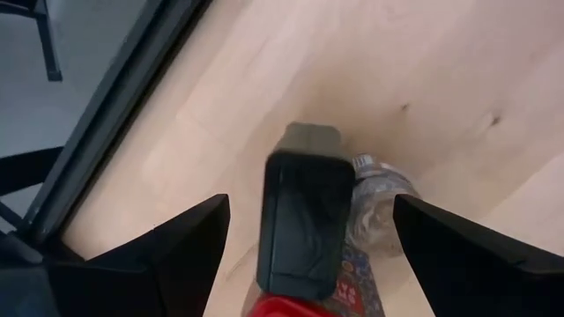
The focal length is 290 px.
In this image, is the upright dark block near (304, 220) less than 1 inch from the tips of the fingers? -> Yes.
